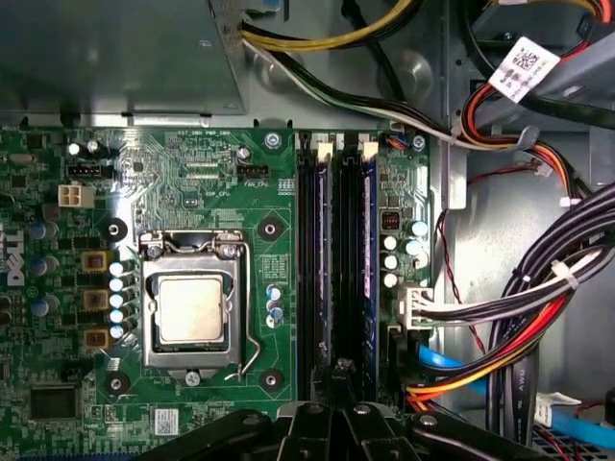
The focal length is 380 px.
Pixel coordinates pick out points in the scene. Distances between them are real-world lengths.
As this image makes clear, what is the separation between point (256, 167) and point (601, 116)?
137mm

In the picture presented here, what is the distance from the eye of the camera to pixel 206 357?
0.18 m

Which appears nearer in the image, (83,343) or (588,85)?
(588,85)

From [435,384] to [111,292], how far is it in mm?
152

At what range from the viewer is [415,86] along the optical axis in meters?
0.20

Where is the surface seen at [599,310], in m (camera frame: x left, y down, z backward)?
(-0.171, 0.044, -0.220)

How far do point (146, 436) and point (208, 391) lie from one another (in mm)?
37

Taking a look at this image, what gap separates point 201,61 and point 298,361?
138 millimetres

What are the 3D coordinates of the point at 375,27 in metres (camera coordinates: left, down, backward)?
(-0.027, -0.082, -0.148)

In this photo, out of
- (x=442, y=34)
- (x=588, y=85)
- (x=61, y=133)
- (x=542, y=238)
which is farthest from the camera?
(x=442, y=34)

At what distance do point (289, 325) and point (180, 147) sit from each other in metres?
0.10

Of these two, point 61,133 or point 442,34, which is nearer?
point 61,133

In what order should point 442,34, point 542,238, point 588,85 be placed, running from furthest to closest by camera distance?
point 442,34, point 542,238, point 588,85

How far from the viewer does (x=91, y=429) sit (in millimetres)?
184

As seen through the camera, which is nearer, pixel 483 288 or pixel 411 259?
pixel 411 259

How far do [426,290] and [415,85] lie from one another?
0.11m

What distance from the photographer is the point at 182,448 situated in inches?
3.23

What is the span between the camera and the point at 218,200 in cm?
18.6

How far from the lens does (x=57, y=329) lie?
182 mm

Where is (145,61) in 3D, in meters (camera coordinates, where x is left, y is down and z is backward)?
(0.056, -0.061, -0.133)

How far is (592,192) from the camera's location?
15.6 centimetres

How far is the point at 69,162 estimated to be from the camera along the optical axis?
181 mm

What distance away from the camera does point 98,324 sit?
0.595ft
